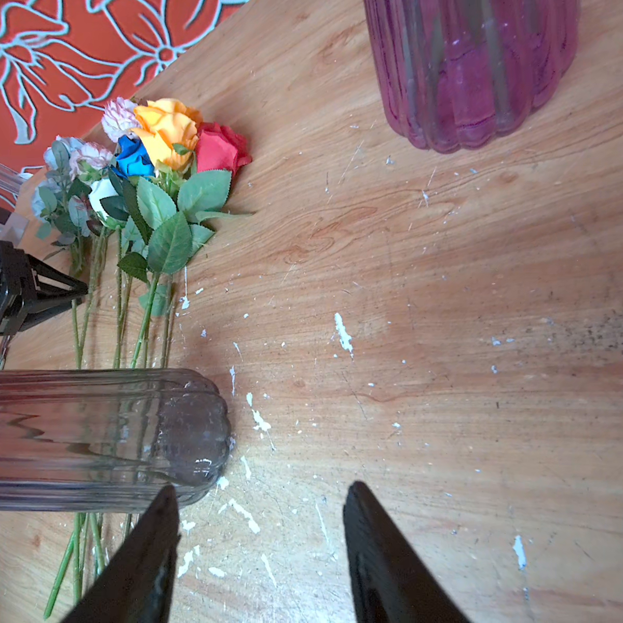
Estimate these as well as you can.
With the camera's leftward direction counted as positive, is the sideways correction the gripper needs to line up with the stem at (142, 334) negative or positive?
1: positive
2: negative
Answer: 1
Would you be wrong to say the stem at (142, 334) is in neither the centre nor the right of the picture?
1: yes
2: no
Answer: 2
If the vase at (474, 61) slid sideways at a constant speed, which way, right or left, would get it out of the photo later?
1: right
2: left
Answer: 2
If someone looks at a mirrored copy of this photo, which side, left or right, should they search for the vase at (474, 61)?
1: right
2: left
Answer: 2
